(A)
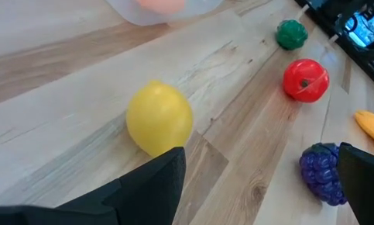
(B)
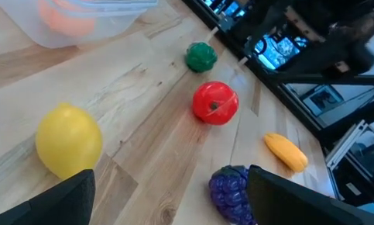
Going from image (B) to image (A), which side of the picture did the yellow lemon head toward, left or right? Right.
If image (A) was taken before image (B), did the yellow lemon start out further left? No.
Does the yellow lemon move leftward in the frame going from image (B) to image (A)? No.
